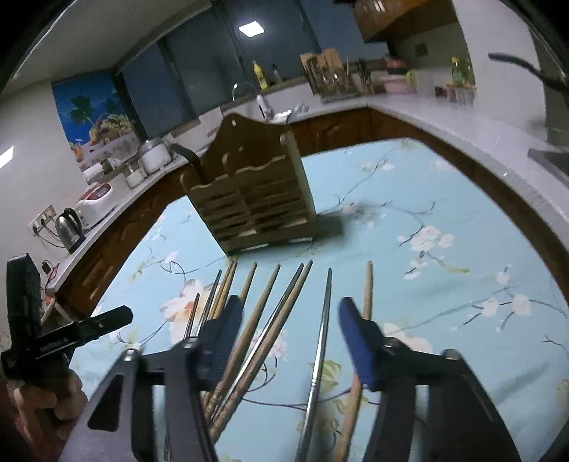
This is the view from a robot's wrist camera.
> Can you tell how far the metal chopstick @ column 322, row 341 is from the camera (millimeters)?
roughly 176 millimetres
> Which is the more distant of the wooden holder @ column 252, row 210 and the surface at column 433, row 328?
the wooden holder @ column 252, row 210
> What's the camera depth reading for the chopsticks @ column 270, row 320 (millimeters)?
roughly 211 millimetres
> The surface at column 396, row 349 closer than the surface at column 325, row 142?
yes
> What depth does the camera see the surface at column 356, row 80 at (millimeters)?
roughly 1240 millimetres
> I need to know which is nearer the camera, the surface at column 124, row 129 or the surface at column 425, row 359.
the surface at column 425, row 359
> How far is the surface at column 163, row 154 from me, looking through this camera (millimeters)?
roughly 1592 millimetres
